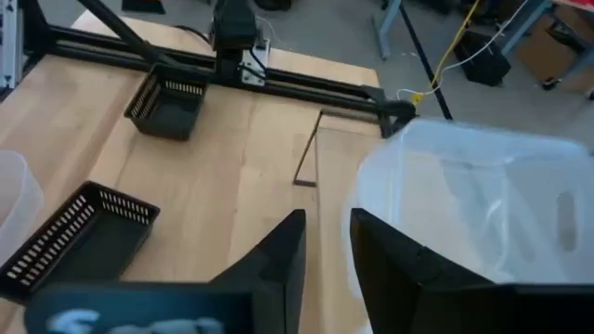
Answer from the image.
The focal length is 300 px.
the spot at x=36, y=287 to the spot at x=505, y=41 straight line (millimeters)	3865
the spot at x=174, y=18 or the spot at x=20, y=235 farther away	spot at x=174, y=18
closer one (the spot at x=277, y=110, the spot at x=53, y=142)	spot at x=53, y=142
the spot at x=231, y=256 z-depth (millimeters)	449
depth at the spot at x=505, y=41 (millimeters)	3023
the spot at x=36, y=287 range from camera (millimeters)	367
